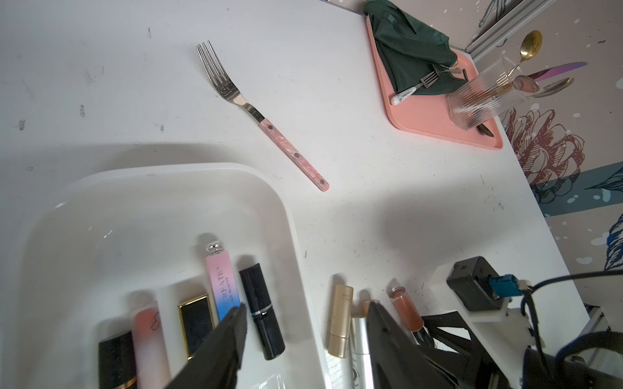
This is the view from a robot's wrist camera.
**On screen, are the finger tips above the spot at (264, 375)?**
yes

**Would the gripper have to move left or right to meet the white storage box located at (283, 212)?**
left

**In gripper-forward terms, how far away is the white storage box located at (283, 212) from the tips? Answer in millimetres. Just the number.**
100

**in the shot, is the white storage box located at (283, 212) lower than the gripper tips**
no

